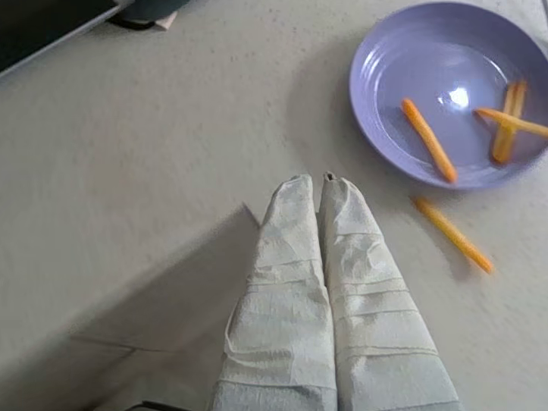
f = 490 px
[request] Could you estimate how far the point at (398, 10) is from the camera in centimeters?
[reply] ~51.5 centimeters.
[request] What distance is the plate at (454, 94) from the camera at in centimeters?
[reply] ~48.6 centimeters.
[request] I want to know how far the point at (521, 344) is from the camera. (in centimeters)
[reply] ~40.3 centimeters.
[request] Let me know the depth of the point at (60, 126). (in centimeters)
[reply] ~47.5 centimeters.
